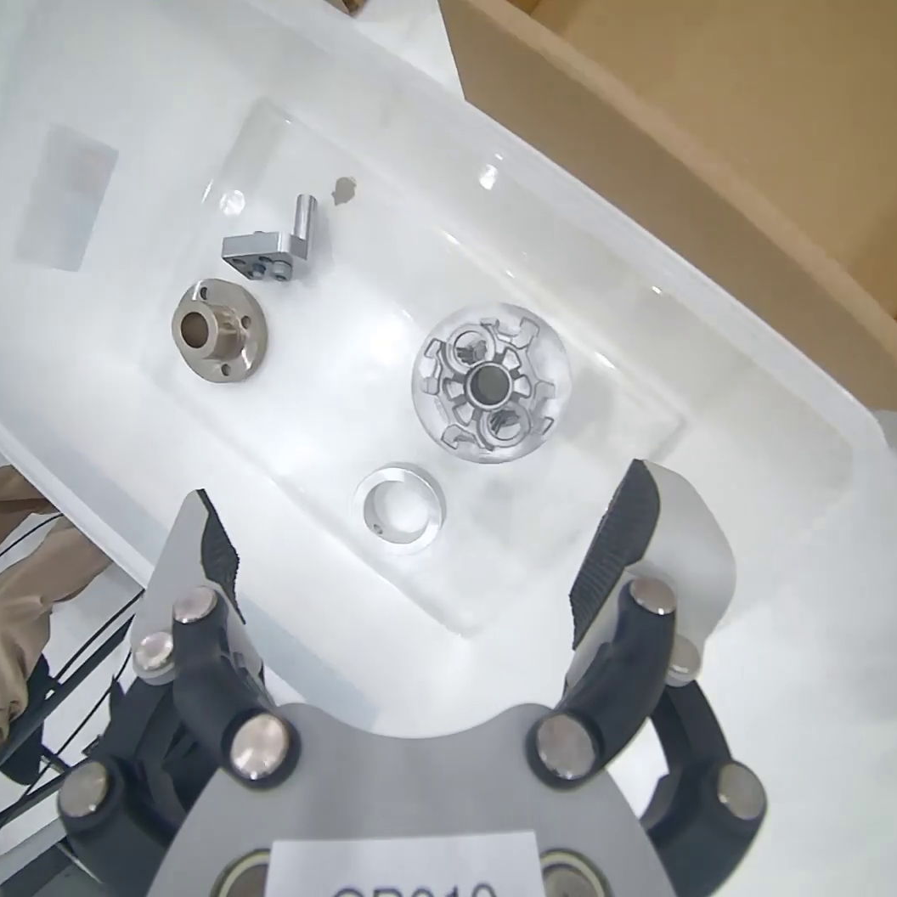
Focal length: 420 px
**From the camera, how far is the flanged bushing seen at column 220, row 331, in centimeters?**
Around 21.6 cm.

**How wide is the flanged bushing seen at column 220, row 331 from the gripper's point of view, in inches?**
Around 1.9 in.

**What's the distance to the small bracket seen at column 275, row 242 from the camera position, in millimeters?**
Around 192 mm.

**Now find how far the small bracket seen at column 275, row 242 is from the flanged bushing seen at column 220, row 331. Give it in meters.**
Around 0.057 m.

